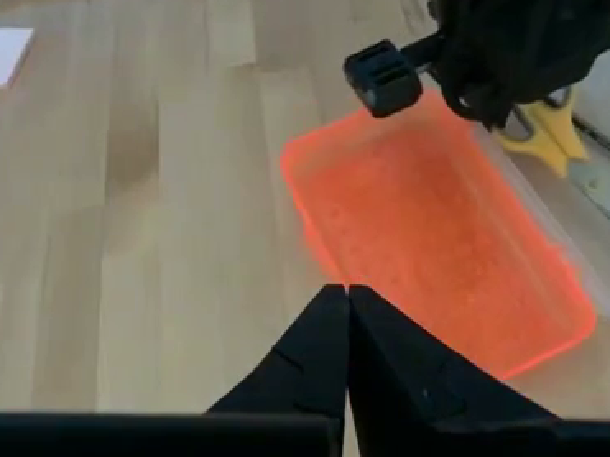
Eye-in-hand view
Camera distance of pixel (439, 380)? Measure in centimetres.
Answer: Somewhere near 6.7 cm.
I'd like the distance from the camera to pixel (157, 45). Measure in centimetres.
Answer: Pixel (157, 45) sits about 51.2 cm away.
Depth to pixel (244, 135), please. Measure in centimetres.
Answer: Depth: 45.1 cm.
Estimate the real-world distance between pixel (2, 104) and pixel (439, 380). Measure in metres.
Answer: Just about 0.550 m.
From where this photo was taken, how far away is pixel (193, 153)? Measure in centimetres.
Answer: Looks like 45.0 cm.
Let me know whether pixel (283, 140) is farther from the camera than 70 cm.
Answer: no
